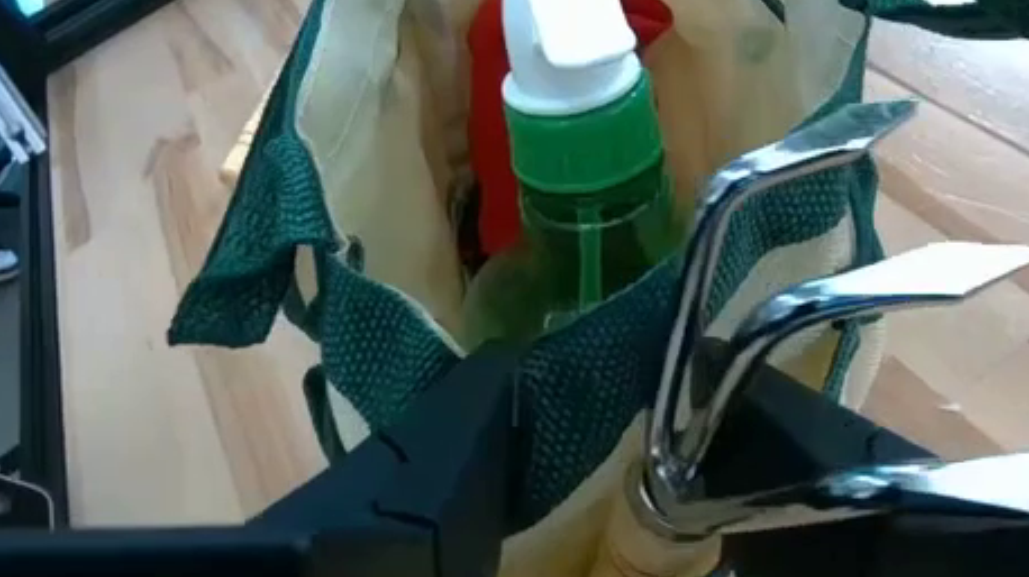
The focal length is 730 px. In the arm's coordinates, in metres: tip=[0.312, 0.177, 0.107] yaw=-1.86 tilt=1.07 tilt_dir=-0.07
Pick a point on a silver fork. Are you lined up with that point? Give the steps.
Silver fork: pixel (888, 279)
Spot straight below the gripper: (750, 572)
Gap right in the picture ≈ 0.035 m
Gap up in the picture ≈ -0.010 m, ignoring height (the point only appears above the landing spot because of the viewpoint)
Picture right, in the arm's axes = (cos(yaw), sin(yaw)) = (cos(-1.86), sin(-1.86)) = (-0.285, -0.958)
Picture up, in the arm's axes = (-sin(yaw), cos(yaw)) = (0.958, -0.285)
Move = gap right × picture right + gap up × picture up = 0.035 × (-0.285, -0.958) + (-0.010) × (0.958, -0.285) = (-0.020, -0.031) m
New position = tip + move = (0.312, 0.177) + (-0.020, -0.031) = (0.292, 0.146) m
Distance to move = √((-0.020)² + (-0.031)²) = 0.037 m
Lined up (within 0.02 m)? 0.037 ≥ 0.02, so no
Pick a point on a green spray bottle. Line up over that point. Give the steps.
Green spray bottle: pixel (585, 169)
Spot straight below the gripper: (750, 572)
Gap right in the picture ≈ 0.002 m
Gap up in the picture ≈ 0.026 m
Picture right, in the arm's axes = (cos(yaw), sin(yaw)) = (cos(-1.86), sin(-1.86)) = (-0.285, -0.958)
Picture up, in the arm's axes = (-sin(yaw), cos(yaw)) = (0.958, -0.285)
Move = gap right × picture right + gap up × picture up = 0.002 × (-0.285, -0.958) + 0.026 × (0.958, -0.285) = (0.024, -0.009) m
New position = tip + move = (0.312, 0.177) + (0.024, -0.009) = (0.336, 0.168) m
Distance to move = √(0.024² + (-0.009)²) = 0.026 m
Lined up to begin with (within 0.02 m)? 0.026 ≥ 0.02, so no
